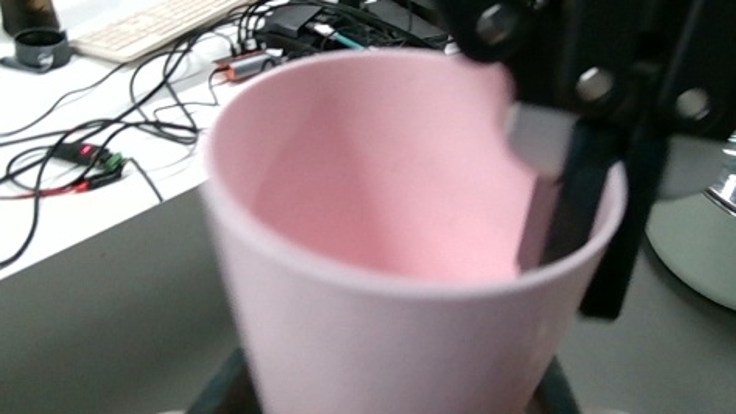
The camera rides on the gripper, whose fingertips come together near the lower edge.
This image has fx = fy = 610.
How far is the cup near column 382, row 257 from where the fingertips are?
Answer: 0.039 meters
